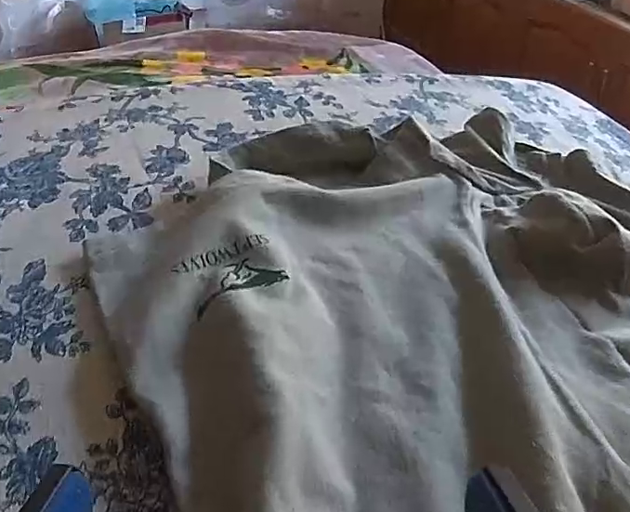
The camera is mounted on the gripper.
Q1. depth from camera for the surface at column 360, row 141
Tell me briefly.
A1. The surface at column 360, row 141 appears at a camera distance of 301mm.

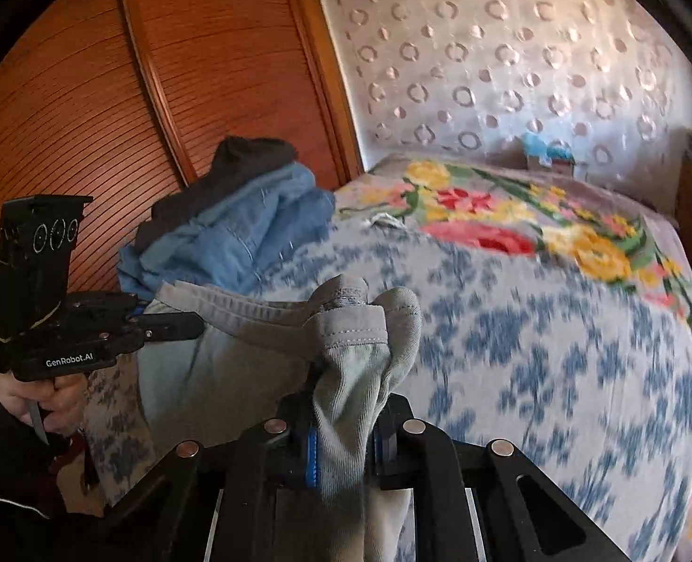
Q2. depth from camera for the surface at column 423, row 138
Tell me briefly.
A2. The surface at column 423, row 138 appears at a camera distance of 1897mm.

